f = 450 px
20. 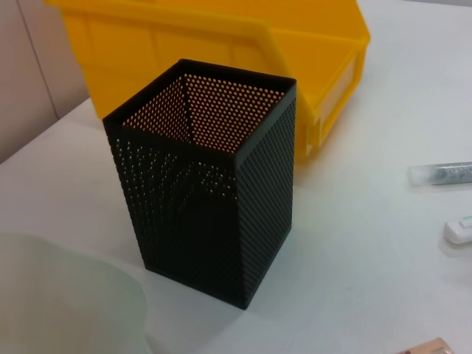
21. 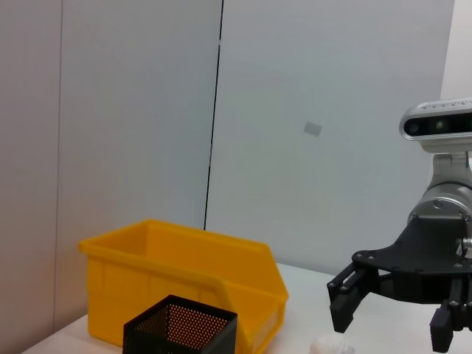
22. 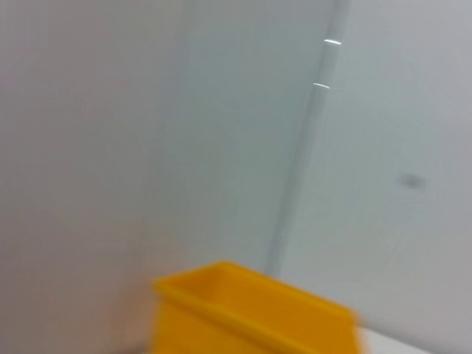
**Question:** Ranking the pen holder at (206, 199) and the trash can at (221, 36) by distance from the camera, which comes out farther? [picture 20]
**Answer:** the trash can

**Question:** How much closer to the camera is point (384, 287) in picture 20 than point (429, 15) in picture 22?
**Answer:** 18.8in

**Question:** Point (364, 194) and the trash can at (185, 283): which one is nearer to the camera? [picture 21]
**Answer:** the trash can at (185, 283)

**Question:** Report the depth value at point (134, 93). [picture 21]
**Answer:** 25.2in

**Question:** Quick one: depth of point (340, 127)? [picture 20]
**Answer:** 15.2in

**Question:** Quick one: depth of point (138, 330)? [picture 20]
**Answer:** 9.8in

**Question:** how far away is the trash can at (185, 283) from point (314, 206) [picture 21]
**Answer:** 16.9in

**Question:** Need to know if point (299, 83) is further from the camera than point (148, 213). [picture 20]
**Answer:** yes

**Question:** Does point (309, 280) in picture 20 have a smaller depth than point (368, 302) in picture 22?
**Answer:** yes

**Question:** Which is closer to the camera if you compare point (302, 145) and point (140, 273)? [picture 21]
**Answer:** point (140, 273)

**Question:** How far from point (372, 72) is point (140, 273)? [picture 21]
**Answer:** 20.9in

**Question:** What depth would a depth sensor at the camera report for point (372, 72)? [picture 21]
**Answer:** 30.6in

